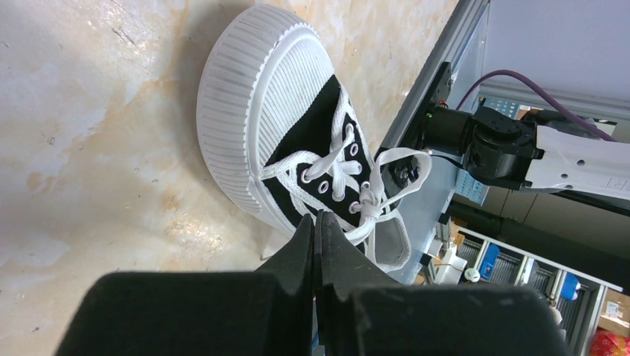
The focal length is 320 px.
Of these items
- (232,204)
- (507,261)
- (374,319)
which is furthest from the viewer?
(507,261)

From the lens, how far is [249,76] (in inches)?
5.60

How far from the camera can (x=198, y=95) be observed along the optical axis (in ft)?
0.492

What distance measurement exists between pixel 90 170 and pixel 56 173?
0.45 inches

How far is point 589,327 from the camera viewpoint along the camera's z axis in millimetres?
2814

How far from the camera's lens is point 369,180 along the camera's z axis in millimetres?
223

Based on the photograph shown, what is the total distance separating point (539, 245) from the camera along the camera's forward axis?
3.442 meters

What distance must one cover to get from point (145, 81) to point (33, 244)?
80 mm

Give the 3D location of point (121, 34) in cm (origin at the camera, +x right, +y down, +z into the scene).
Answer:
(-8.0, -5.8, 12.8)

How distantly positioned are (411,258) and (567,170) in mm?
436

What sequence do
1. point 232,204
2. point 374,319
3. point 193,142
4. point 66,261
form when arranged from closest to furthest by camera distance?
point 374,319 < point 66,261 < point 193,142 < point 232,204

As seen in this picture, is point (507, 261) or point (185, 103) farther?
point (507, 261)

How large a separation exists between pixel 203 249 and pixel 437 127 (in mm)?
363

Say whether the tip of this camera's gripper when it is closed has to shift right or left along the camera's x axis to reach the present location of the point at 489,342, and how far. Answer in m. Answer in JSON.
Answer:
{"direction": "right", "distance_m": 0.016}

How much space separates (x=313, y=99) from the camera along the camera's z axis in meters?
0.178

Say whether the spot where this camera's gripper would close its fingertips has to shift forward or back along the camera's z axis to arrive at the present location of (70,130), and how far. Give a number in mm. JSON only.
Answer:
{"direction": "back", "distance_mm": 25}

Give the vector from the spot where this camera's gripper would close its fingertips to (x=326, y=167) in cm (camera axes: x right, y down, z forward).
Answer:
(0.3, -2.5, 4.2)

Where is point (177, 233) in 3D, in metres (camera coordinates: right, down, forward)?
(-0.082, 0.032, 0.183)

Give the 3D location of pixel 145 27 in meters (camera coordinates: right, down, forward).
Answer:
(-0.074, -0.064, 0.134)

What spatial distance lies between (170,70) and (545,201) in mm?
4289

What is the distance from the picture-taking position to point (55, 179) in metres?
0.125

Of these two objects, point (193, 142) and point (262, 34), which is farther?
point (193, 142)

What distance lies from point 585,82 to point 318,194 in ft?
2.345

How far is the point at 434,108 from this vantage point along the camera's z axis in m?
0.464

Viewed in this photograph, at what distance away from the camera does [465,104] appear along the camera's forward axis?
26.78 inches

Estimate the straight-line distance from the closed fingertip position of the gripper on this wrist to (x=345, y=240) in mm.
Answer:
42

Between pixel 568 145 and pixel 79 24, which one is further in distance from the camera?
pixel 568 145
